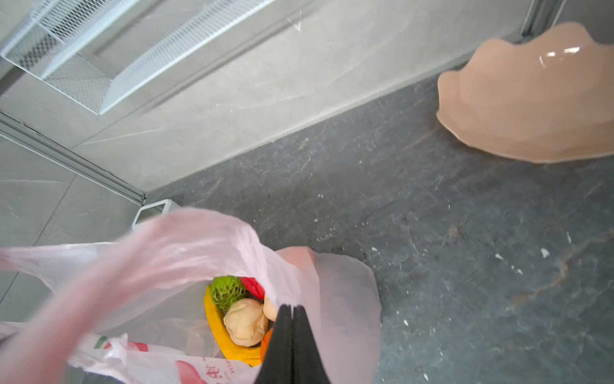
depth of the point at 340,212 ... 42.6 cm
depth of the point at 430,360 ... 27.7 cm
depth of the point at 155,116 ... 57.4 cm
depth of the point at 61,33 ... 39.4 cm
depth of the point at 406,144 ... 43.5 cm
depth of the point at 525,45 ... 36.7 cm
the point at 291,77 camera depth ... 51.2 cm
